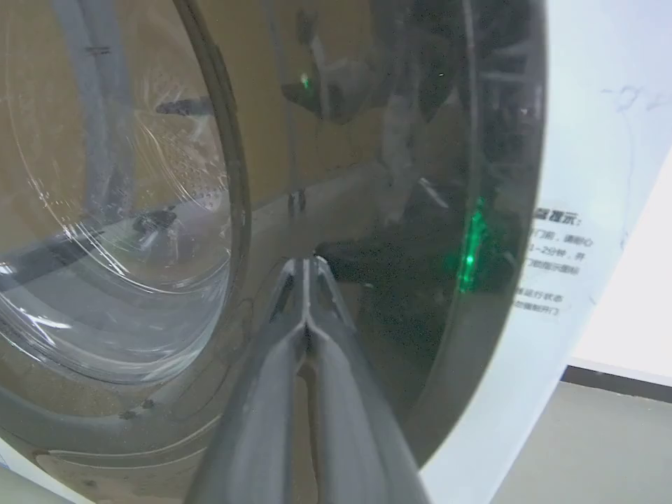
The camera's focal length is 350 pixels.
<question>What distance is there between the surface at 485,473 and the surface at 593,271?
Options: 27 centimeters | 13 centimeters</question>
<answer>13 centimeters</answer>
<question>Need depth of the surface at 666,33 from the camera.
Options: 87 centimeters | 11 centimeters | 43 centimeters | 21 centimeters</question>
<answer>11 centimeters</answer>
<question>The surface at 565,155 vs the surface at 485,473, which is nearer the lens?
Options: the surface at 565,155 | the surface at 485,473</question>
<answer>the surface at 565,155</answer>
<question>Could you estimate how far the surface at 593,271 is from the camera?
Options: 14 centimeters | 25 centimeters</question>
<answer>14 centimeters</answer>
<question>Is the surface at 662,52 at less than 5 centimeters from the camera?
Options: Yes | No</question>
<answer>No</answer>
